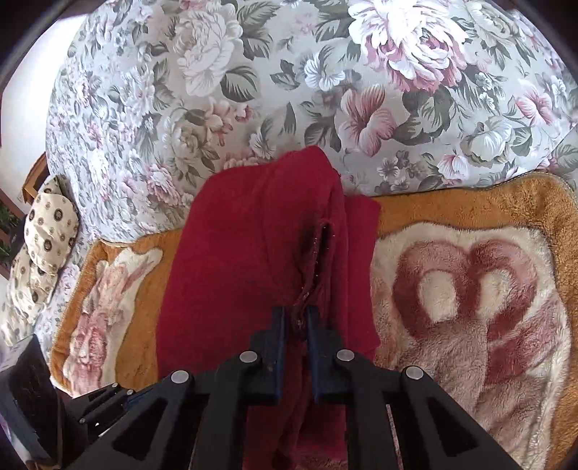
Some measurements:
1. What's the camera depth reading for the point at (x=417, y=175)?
7.4 inches.
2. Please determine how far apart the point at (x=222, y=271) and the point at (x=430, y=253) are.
I get 6.3 inches.
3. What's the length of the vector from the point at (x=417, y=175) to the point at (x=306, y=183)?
~5.2 inches
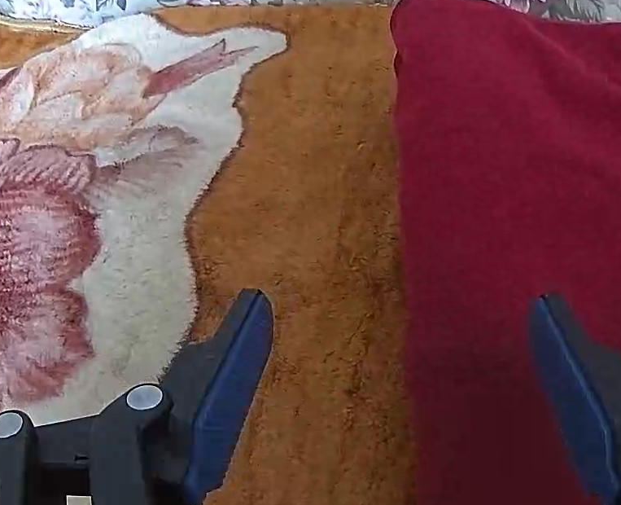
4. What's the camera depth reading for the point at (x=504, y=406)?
5.7 inches.
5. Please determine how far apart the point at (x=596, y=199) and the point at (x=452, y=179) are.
I get 2.2 inches.
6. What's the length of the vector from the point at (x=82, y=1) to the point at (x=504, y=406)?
~19.9 inches
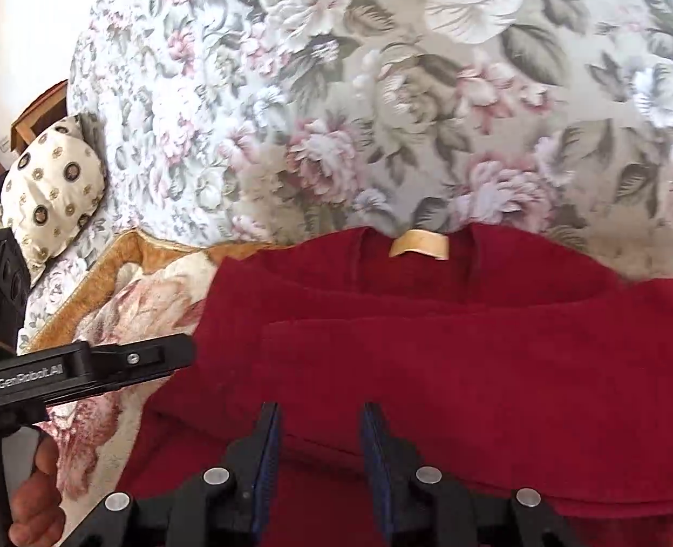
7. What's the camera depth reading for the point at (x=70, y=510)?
6.8 inches.
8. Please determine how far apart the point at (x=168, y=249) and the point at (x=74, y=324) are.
I get 8.4 inches.
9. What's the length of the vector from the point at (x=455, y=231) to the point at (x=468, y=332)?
~4.5 inches
